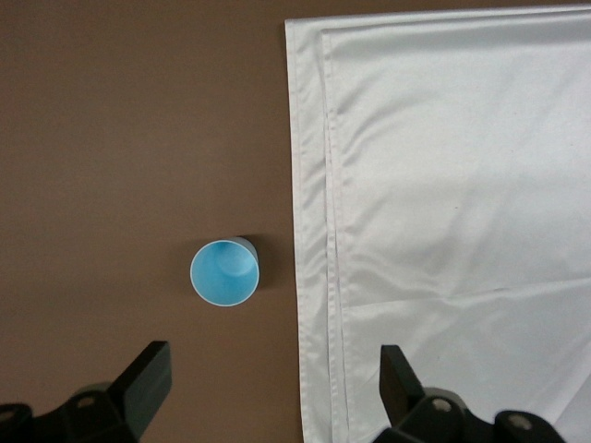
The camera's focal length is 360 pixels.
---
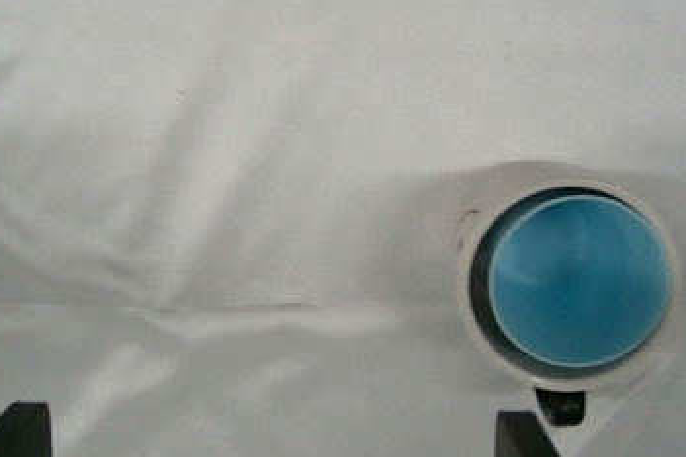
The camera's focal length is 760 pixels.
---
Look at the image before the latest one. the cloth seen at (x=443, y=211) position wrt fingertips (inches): right: 8.0, up: 2.1, forward: 12.4
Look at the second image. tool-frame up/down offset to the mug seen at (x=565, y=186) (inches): up: 1.4
